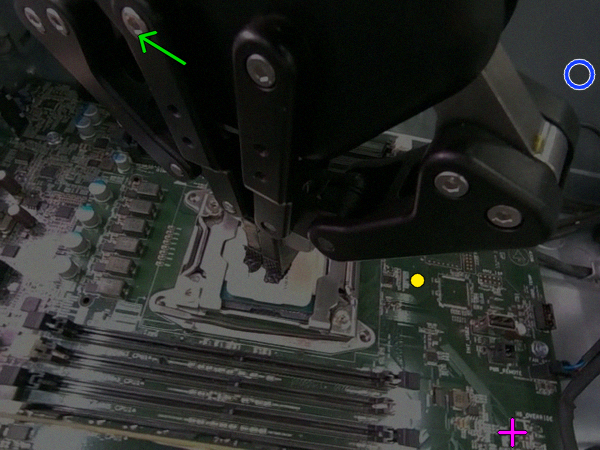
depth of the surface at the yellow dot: 0.189 m
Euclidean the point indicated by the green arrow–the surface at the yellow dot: 0.163 m
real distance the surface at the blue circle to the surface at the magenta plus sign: 0.168 m
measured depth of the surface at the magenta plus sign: 0.161 m
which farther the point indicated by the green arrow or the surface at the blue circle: the surface at the blue circle
